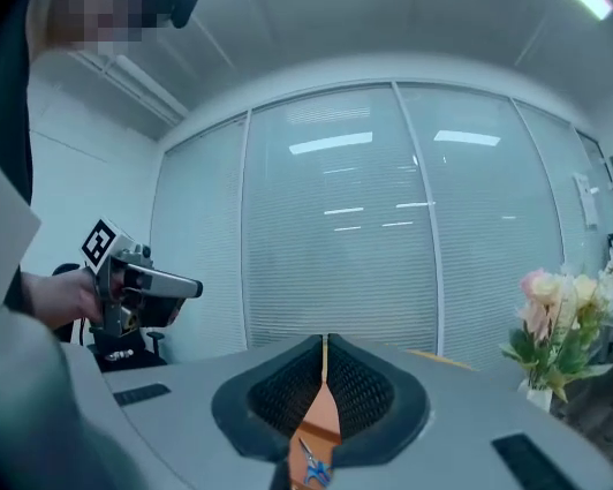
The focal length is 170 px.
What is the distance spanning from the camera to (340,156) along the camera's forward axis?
3.114 feet

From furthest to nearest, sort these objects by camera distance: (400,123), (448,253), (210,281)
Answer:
1. (210,281)
2. (400,123)
3. (448,253)

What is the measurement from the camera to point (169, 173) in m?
1.39

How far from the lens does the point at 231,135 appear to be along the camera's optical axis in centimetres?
121.8

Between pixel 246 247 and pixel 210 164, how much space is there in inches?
30.64

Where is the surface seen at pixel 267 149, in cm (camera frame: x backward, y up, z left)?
(-109.9, 64.8, 27.0)

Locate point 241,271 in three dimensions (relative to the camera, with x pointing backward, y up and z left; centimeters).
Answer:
(-104.6, -16.2, 40.4)

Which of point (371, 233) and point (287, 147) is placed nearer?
point (371, 233)

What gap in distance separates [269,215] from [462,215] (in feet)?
3.60

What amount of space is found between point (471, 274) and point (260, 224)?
1.22m

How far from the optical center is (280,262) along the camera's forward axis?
98.1 cm

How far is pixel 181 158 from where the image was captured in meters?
1.37

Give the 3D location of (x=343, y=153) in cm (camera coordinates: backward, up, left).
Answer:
(-94.5, 54.0, -21.2)

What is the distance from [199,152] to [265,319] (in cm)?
143.9

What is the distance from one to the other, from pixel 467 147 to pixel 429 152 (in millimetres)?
287

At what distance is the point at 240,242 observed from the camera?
1068 mm

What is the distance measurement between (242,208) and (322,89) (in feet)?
3.38

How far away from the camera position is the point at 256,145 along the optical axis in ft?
3.71

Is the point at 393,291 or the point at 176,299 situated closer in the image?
the point at 176,299

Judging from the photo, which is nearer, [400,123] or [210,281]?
[400,123]

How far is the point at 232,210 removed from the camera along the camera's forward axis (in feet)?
3.66

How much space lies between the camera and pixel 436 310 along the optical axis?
0.70 m

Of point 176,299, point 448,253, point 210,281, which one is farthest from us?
point 210,281
